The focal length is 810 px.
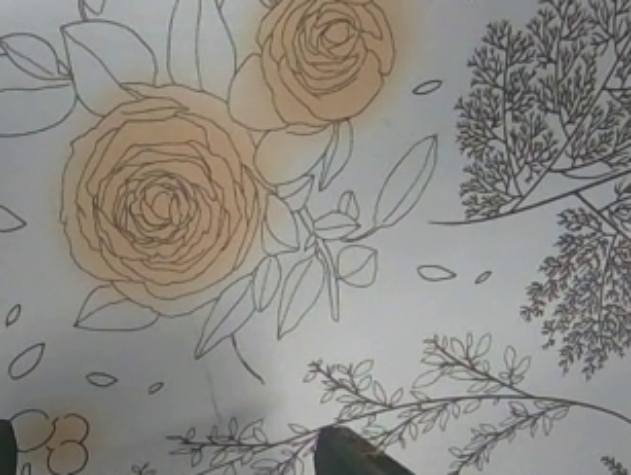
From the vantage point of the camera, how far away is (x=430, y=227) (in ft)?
0.567

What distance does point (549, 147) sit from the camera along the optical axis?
18.0 centimetres

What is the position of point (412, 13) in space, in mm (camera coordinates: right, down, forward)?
(17, -41, 163)

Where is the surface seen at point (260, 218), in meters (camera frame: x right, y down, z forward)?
(-0.011, -0.003, 0.158)

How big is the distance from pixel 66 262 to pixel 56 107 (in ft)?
0.091

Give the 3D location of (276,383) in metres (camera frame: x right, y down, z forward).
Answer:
(-0.008, 0.030, 0.166)

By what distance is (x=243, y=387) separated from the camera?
163 millimetres

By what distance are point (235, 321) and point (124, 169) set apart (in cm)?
3.7

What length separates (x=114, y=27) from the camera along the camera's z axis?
0.142 metres

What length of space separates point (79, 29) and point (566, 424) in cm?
13.9

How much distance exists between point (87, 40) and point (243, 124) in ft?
0.105

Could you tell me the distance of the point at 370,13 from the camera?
6.29 inches

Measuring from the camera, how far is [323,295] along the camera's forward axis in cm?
16.6

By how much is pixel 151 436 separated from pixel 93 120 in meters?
0.063

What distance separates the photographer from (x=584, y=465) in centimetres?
20.1

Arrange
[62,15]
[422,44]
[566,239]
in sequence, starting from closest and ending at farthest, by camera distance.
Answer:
[62,15], [422,44], [566,239]

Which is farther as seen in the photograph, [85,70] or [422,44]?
[422,44]

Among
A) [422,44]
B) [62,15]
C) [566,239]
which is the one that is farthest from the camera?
[566,239]

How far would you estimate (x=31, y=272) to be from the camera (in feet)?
0.469

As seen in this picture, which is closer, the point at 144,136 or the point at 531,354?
the point at 144,136

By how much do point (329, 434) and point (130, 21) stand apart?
3.23 inches

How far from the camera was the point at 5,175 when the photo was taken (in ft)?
0.454
